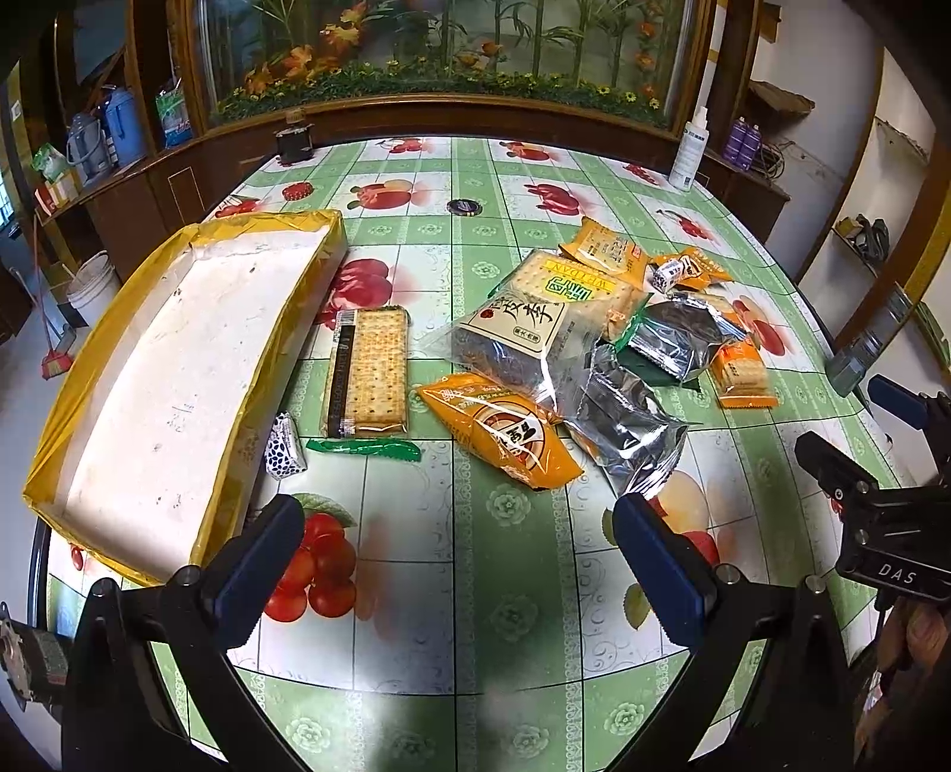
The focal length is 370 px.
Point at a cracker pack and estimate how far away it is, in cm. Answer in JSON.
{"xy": [367, 373], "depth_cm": 20.2}
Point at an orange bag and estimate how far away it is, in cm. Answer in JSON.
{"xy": [506, 431], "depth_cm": 18.6}
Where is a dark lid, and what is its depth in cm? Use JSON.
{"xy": [465, 206], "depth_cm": 35.5}
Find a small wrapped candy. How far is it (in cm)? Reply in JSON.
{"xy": [284, 446], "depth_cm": 17.6}
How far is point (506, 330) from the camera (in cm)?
19.3
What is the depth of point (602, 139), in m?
1.014
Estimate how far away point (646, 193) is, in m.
0.447
